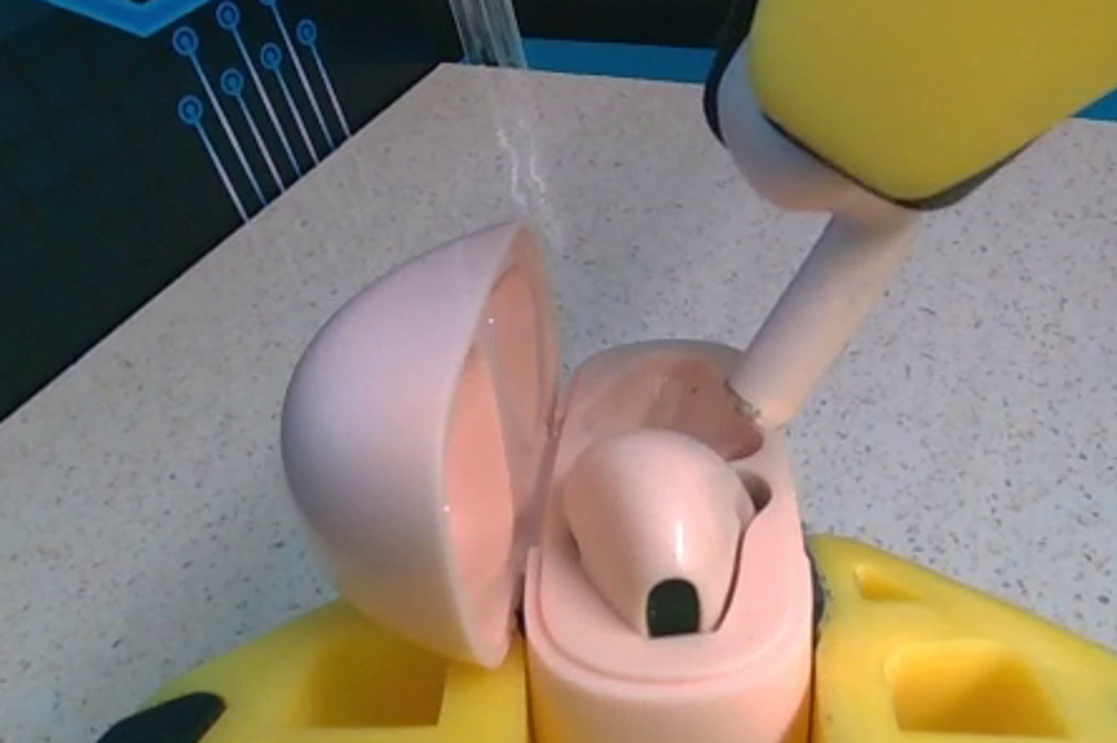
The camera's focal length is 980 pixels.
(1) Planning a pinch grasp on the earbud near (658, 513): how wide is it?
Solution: 1.3 centimetres
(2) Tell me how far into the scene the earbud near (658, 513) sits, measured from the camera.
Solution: 6.4 centimetres
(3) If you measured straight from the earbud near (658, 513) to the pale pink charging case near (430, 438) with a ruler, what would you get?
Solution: 1.6 centimetres
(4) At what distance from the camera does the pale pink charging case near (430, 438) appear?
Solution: 6.0 centimetres
